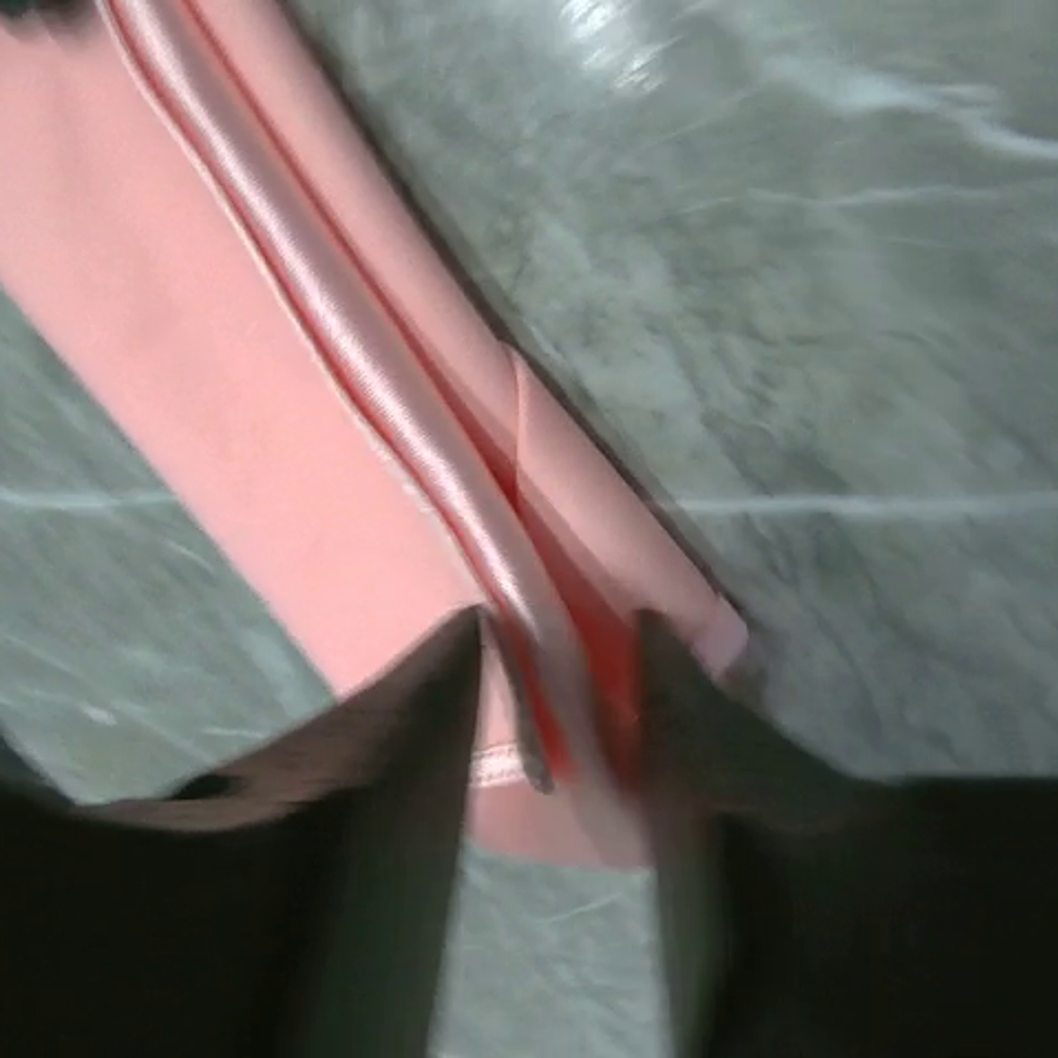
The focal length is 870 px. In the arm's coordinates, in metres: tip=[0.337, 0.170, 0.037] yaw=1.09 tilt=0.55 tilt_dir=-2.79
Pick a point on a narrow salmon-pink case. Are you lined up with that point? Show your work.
Narrow salmon-pink case: at (151, 164)
Going straight down, the gripper lands at: (555, 633)
Gap right in the picture ≈ -0.079 m
Gap up in the picture ≈ 0.072 m
Picture right, in the arm's axes = (cos(yaw), sin(yaw)) = (cos(1.09), sin(1.09)) = (0.462, 0.887)
Picture up, in the arm's axes = (-sin(yaw), cos(yaw)) = (-0.887, 0.462)
Move = gap right × picture right + gap up × picture up = -0.079 × (0.462, 0.887) + 0.072 × (-0.887, 0.462) = (-0.100, -0.037) m
Target = tip + move = (0.337, 0.170) + (-0.100, -0.037) = (0.237, 0.133) m
Distance to move = √((-0.100)² + (-0.037)²) = 0.107 m
Lined up (within 0.02 m)? 0.107 ≥ 0.02, so no
